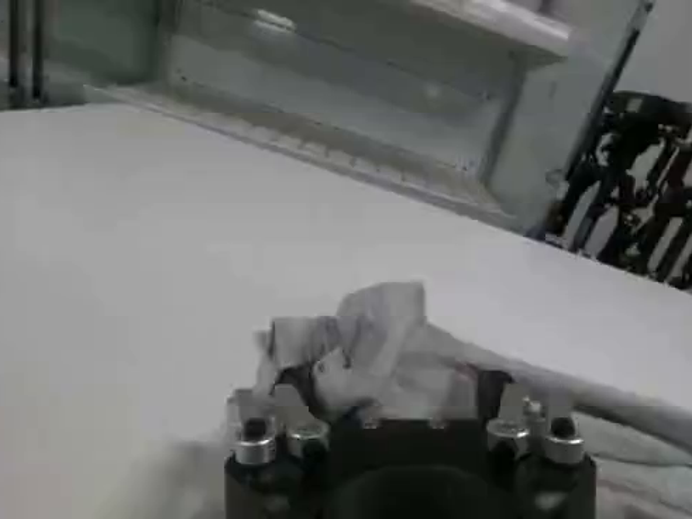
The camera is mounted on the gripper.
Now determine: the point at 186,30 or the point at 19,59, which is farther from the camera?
the point at 186,30
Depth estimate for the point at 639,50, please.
136 centimetres
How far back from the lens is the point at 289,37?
120 centimetres
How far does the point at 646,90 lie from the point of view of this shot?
141 centimetres
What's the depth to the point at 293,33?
120 centimetres
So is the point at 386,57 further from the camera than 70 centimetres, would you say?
yes
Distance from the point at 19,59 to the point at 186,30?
49 centimetres
